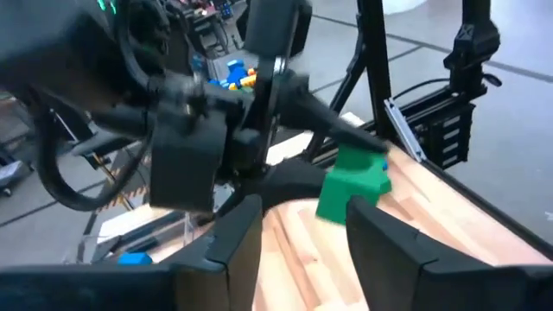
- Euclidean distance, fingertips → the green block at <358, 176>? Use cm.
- 6.4 cm
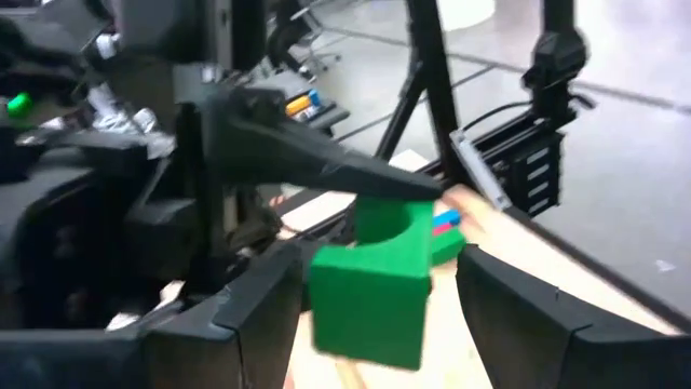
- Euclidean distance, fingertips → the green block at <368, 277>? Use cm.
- 2.8 cm
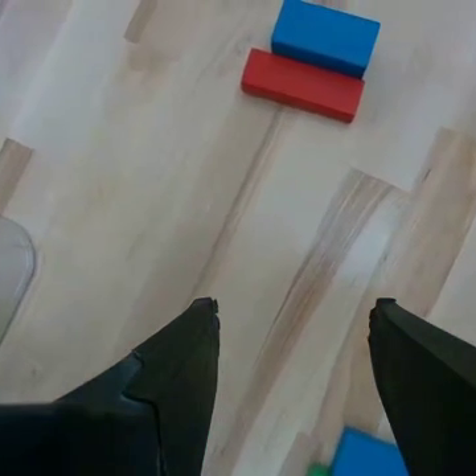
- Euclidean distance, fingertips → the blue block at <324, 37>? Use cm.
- 20.3 cm
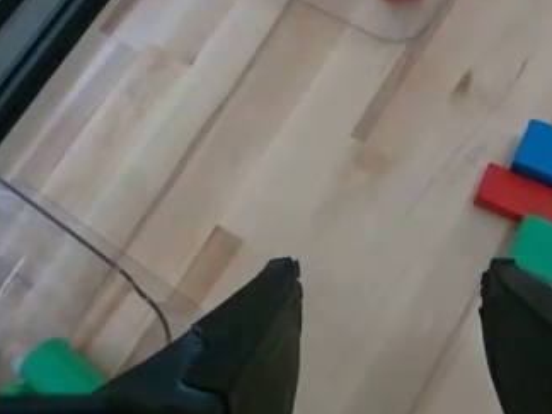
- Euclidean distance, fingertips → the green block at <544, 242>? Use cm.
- 21.4 cm
